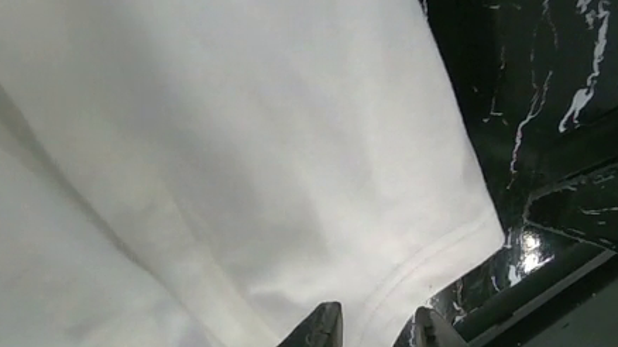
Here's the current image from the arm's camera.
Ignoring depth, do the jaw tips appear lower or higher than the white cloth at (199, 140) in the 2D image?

lower

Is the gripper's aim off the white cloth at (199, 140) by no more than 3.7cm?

no

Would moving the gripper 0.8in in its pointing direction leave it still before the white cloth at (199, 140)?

yes

